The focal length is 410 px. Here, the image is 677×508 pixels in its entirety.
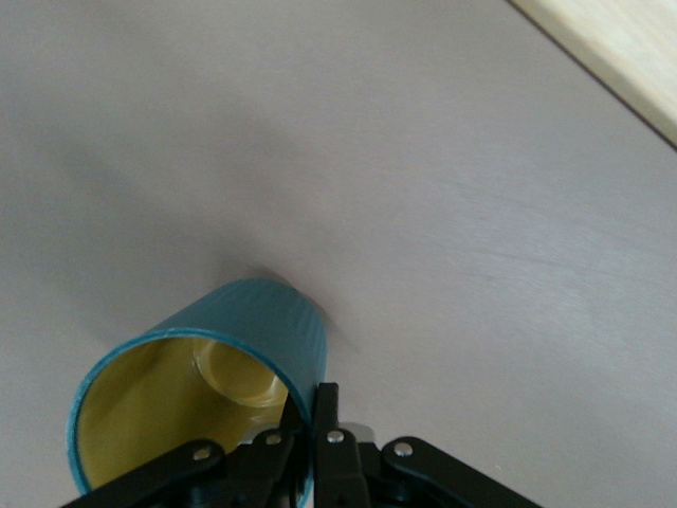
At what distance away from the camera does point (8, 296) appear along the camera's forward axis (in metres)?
0.239

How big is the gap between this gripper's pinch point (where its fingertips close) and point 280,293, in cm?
6.2

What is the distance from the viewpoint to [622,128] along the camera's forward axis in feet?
0.683

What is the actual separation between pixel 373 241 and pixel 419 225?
2.6 centimetres

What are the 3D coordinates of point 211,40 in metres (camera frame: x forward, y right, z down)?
(0.209, -0.067, -0.111)

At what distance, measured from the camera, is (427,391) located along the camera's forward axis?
238mm

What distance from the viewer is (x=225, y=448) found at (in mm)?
192

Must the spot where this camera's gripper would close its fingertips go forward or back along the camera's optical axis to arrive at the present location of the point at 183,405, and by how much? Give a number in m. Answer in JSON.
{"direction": "forward", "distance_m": 0.032}

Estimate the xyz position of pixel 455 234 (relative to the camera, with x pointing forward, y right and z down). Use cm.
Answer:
(22.3, 6.2, -1.2)

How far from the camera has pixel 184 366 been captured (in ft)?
0.675

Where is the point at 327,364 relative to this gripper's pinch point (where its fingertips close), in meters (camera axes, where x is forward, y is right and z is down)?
(0.072, 0.003, 0.003)

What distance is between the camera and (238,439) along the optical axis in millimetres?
199

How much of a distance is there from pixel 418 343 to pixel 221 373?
0.358 ft

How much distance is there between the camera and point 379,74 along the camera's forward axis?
0.207 m

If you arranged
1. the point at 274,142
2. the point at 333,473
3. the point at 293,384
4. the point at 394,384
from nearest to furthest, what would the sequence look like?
the point at 333,473 < the point at 293,384 < the point at 274,142 < the point at 394,384

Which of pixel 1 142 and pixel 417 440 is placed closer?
pixel 417 440

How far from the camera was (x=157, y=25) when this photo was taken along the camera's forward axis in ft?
0.687

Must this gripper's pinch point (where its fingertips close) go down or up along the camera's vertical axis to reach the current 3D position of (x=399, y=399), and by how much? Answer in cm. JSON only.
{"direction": "down", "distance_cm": 2.4}

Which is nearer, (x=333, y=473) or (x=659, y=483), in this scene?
(x=333, y=473)

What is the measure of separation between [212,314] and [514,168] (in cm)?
16.8

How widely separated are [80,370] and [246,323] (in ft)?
0.529

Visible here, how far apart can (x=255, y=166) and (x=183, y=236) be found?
0.184 feet

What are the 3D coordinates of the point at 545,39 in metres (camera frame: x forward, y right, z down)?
(0.200, 0.101, -0.107)

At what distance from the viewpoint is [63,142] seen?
0.727 feet

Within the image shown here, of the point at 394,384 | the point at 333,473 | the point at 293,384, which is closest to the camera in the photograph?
the point at 333,473

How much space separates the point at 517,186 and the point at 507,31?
0.077 metres

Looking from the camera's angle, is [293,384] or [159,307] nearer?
[293,384]
